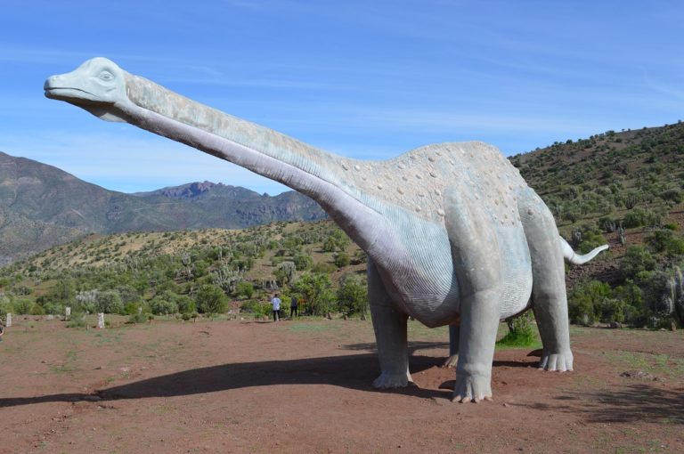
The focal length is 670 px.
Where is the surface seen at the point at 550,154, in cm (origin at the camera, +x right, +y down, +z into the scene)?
(1882, -654, 6028)

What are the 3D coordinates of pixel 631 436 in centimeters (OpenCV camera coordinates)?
(284, 206, 656)

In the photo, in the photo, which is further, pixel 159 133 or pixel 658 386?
pixel 658 386

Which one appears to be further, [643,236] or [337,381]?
[643,236]

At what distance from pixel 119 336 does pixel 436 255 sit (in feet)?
42.0

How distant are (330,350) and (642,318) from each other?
988 cm

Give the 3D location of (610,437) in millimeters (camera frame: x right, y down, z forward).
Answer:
(2625, 2059, 6539)

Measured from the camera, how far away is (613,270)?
26.1 meters

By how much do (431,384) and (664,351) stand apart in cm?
573

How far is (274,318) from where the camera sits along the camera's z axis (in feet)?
74.3

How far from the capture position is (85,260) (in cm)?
5791

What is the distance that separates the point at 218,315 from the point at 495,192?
18.5m

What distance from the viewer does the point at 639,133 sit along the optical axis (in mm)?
59531

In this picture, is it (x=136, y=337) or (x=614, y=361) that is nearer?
(x=614, y=361)

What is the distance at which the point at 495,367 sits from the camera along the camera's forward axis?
33.9ft

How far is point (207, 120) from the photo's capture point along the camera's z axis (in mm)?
6691

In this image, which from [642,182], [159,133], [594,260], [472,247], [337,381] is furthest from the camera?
[642,182]

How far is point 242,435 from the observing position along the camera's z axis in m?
6.89

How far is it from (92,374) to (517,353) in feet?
24.8

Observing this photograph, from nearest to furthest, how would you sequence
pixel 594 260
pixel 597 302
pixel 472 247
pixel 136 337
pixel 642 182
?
pixel 472 247 → pixel 136 337 → pixel 597 302 → pixel 594 260 → pixel 642 182

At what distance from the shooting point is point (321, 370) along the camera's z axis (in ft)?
34.8

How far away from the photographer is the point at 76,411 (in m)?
8.60

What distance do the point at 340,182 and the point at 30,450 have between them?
423 cm
